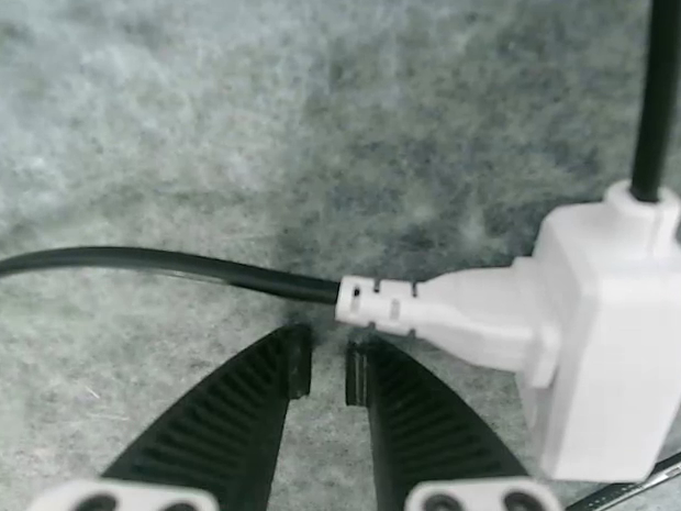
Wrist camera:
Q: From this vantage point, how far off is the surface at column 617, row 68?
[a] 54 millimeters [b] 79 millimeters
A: [b]
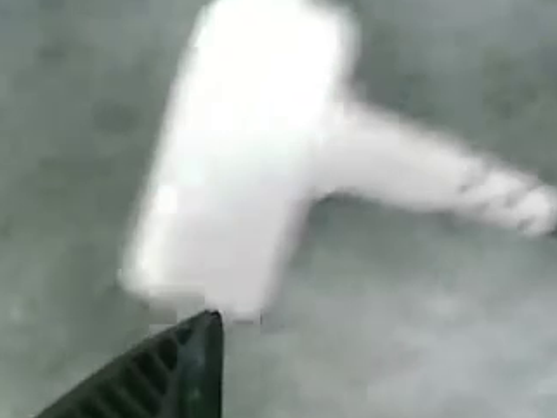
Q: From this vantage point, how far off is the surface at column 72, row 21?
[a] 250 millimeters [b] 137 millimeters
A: [b]
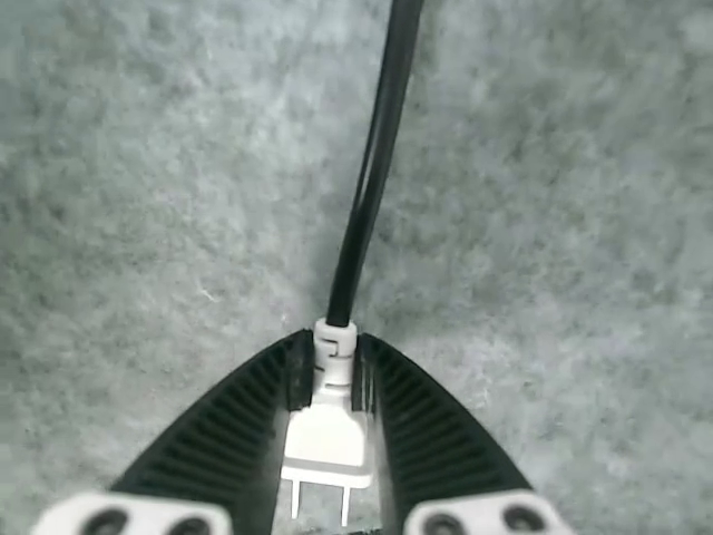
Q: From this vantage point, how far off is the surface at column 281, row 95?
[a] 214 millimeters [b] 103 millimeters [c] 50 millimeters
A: [b]
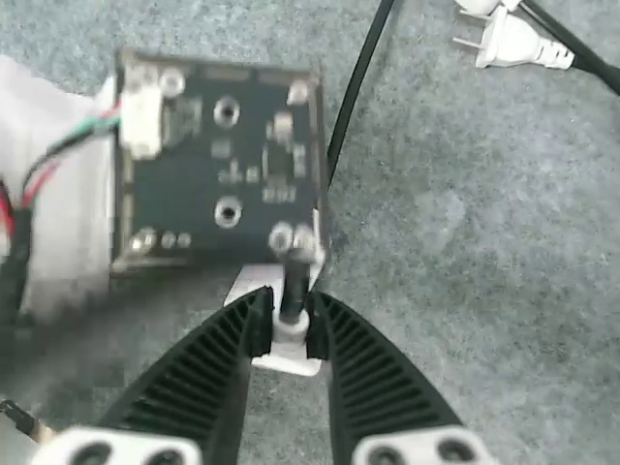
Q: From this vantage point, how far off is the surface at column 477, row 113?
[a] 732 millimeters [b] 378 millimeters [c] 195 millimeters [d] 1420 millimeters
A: [c]
